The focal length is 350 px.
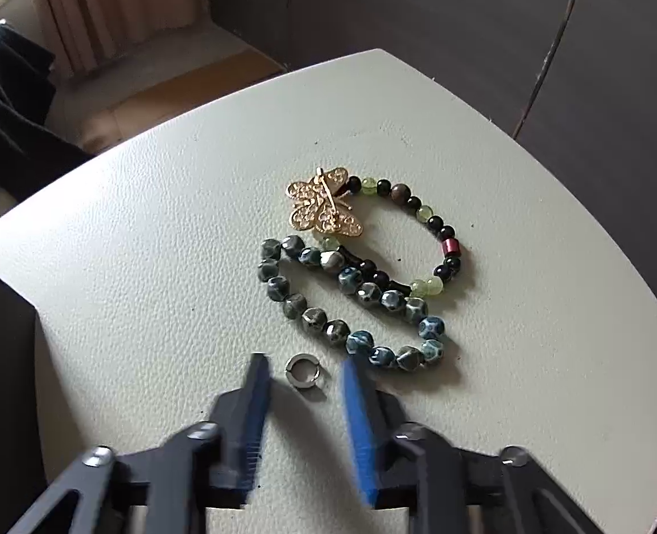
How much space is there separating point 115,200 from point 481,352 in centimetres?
19.3

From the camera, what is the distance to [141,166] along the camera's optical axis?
0.572ft

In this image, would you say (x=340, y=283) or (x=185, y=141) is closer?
(x=340, y=283)

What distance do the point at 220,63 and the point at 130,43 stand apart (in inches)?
18.64

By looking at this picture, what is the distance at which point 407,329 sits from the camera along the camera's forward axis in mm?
136

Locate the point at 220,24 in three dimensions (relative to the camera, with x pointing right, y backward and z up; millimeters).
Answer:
(-443, -1205, 1052)

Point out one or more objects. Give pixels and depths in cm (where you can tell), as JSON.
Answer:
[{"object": "mottled blue-grey bead bracelet", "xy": [348, 309]}, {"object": "counter", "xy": [165, 241], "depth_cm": 15.1}, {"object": "table", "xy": [129, 241], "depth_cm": 15.0}, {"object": "gold filigree butterfly", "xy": [323, 210], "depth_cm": 15.1}, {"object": "silver ring", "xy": [304, 370]}]

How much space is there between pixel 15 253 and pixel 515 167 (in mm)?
297

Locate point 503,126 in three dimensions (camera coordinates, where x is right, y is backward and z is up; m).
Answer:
(0.313, -0.533, 0.248)

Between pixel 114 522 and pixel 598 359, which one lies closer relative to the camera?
pixel 114 522

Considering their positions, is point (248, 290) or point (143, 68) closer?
point (248, 290)

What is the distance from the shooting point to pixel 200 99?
92.9cm

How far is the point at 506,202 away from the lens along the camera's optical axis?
172 millimetres

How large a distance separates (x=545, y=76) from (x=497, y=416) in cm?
53.3

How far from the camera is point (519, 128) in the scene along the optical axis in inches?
20.06

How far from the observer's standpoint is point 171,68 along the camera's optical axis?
103.3 centimetres

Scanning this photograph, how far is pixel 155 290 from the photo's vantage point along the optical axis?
138 millimetres

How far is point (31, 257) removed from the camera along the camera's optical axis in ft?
0.46
